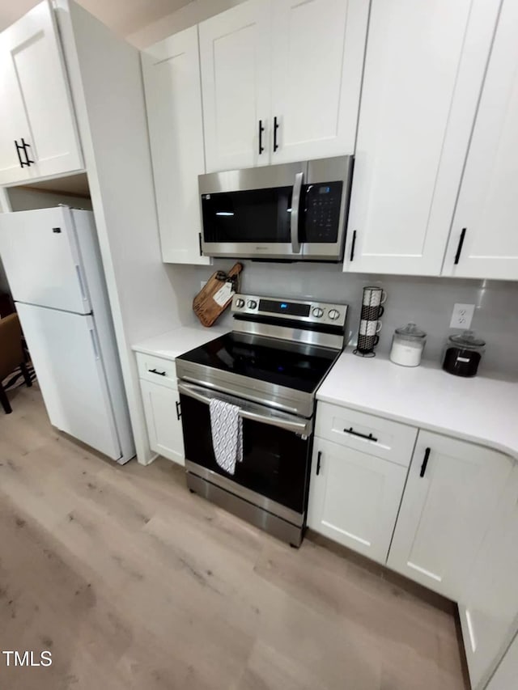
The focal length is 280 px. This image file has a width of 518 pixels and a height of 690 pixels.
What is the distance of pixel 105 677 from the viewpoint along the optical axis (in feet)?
3.32

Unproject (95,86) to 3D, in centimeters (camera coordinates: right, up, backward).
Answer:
(-75, 118, -127)

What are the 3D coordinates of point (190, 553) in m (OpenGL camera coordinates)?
(-0.35, -1.07, -1.42)

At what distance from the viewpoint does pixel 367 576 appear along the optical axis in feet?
4.37

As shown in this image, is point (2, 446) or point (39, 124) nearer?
point (39, 124)

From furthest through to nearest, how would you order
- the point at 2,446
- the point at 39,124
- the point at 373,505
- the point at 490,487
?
the point at 2,446
the point at 39,124
the point at 373,505
the point at 490,487

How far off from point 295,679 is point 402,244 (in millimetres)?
1706

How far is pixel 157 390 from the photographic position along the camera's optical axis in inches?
65.9

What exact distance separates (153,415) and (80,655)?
1.03m

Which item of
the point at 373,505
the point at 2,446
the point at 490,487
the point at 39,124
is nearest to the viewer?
the point at 490,487

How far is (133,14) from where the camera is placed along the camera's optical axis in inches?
65.9

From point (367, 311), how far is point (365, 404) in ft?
1.85

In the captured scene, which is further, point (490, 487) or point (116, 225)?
point (116, 225)

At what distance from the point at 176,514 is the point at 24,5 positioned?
3.22 metres

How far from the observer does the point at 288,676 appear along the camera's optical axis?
102 cm

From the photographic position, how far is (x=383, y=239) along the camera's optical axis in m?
1.17

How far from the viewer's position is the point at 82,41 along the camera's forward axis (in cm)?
120

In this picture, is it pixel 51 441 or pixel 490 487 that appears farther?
pixel 51 441

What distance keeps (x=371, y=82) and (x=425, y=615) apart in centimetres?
217

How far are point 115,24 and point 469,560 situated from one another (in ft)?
11.1

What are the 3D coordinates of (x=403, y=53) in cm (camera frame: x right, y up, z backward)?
(50, 102, -97)

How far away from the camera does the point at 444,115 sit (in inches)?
37.9

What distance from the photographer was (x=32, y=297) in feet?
5.74
